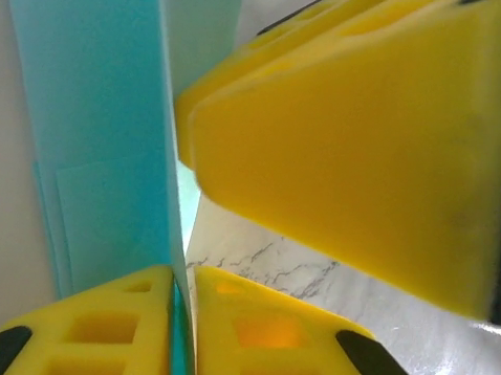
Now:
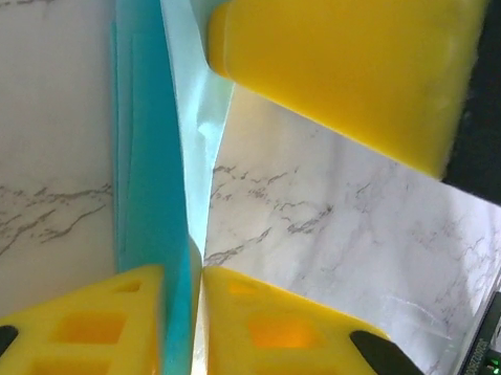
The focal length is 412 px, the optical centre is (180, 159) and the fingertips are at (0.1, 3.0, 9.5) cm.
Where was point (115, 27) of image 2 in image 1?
[35, 166]
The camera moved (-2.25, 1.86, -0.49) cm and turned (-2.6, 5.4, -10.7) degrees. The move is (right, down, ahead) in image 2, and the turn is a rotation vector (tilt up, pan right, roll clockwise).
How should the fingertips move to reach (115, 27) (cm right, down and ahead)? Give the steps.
Same point in image 1: (35, 166)
Lens distortion: small
With the camera's turn undone = (35, 166) rotated by (2.6, -5.4, 10.7) degrees = (-7, 115)
Shift in x = -7 - 115 = -122 px
Pixels from centre = -7 - 180 = -187 px
Depth = (focal length * move right - pixels from centre * move ahead) / shift = (412 * (-2.25) - (-187) * (-0.49)) / (-122) = (-927 - 91.63) / (-122) = -1018.63 / (-122) = 8.3 cm
Right of the camera = (x - centre x) * depth / focal length = (115 - 180) * 8.3 / 412 = -1.3 cm
Down from the camera = (y - centre y) * depth / focal length = (27 - 159) * 8.3 / 412 = -2.7 cm
From the fingertips = (right, down, depth) - fingertips = (-1.3, -2.7, 8.3) - (0.1, 3.0, 9.5) = (-1.4, -5.7, -1.2) cm
Would the fingertips close on that exact spot? no
